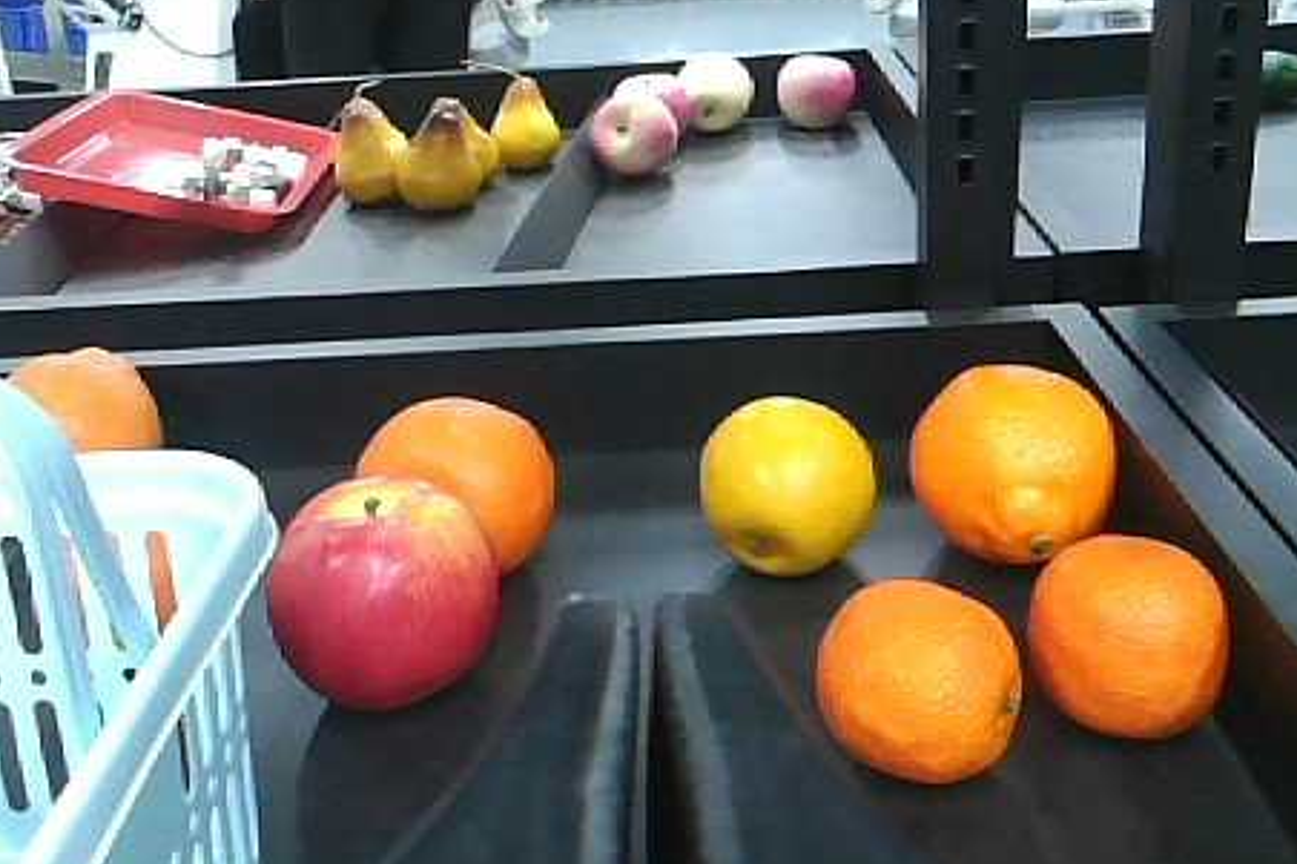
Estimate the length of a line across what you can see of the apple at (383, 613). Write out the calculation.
Physical span ≈ 9.7 cm
Edge pixels: (383, 477), (383, 707)
Span in the image = 707 - 477 = 230 px
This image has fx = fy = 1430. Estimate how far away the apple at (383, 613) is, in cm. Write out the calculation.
Distance from the camera = focal length × physical span / span in the image = 1430 × 9.7 / 230 = 60.3 cm
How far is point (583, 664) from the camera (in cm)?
10.3
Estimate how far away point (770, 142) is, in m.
1.428
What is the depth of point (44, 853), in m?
0.310
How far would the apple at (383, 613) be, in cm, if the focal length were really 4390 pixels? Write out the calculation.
Distance from the camera = focal length × physical span / span in the image = 4390 × 9.7 / 230 = 185.1 cm
